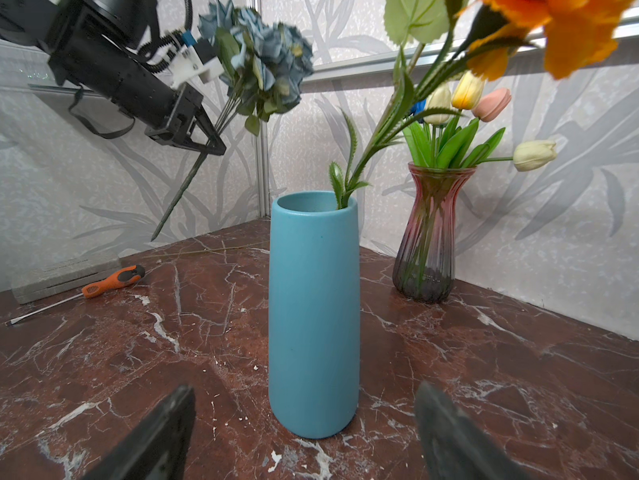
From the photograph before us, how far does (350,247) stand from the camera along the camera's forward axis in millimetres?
222

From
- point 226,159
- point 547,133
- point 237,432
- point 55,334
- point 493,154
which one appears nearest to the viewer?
point 237,432

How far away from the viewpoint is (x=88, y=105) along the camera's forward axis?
1.869ft

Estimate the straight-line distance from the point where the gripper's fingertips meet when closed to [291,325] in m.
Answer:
0.140

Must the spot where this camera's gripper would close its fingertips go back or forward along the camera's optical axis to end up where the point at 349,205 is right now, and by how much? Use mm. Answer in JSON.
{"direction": "forward", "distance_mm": 125}

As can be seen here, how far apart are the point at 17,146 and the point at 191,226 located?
0.395 metres

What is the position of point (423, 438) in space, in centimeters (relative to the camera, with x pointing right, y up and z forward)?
(3.4, -6.1, 9.0)

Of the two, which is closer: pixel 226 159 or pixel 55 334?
pixel 55 334

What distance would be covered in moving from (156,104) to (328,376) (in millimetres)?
362

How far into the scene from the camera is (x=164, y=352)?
360 mm

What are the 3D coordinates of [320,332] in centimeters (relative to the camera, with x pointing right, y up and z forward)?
(0.0, -7.4, 22.9)

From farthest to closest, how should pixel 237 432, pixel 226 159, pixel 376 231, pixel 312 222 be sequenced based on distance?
pixel 226 159 > pixel 376 231 > pixel 237 432 > pixel 312 222

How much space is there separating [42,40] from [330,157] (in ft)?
1.942

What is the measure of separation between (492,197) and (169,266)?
677 mm

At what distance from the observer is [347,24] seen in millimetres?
635

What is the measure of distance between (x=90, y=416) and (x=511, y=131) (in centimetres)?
71.9

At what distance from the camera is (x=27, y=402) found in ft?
0.931

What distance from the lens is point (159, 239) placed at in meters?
0.746

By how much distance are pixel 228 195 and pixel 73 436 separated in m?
0.705

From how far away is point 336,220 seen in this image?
0.205 metres

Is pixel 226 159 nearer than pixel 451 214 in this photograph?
No

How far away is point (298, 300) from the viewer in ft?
0.725

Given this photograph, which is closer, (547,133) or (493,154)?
(547,133)

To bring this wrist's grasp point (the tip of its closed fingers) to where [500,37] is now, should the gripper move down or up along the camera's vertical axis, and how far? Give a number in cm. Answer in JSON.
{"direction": "up", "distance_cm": 12.9}

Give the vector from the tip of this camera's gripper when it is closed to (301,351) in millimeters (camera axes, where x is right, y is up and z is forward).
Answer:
(-9, -40, 142)

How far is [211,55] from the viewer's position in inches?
14.83

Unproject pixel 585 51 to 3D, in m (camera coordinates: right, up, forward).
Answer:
(0.094, 0.062, 0.103)
